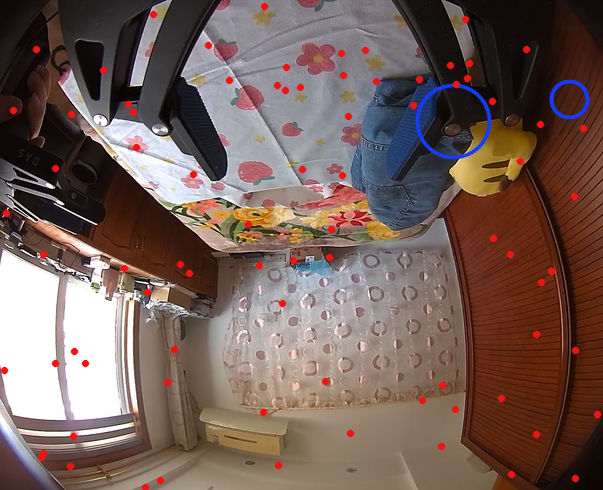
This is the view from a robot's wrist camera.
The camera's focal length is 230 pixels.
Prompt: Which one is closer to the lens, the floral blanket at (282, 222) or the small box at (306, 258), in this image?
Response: The floral blanket.

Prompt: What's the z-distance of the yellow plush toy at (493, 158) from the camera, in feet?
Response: Roughly 1.6 ft.

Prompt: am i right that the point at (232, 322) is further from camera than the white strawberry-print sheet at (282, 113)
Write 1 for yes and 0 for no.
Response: 1

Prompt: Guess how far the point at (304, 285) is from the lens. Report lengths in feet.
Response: Roughly 7.1 ft.

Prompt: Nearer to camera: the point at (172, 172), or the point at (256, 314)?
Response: The point at (172, 172).

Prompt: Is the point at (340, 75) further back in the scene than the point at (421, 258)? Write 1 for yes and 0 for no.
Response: 0

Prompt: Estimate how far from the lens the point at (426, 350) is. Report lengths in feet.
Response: Roughly 5.6 ft.

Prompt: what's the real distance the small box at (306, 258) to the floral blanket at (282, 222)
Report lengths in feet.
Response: Roughly 2.6 ft.

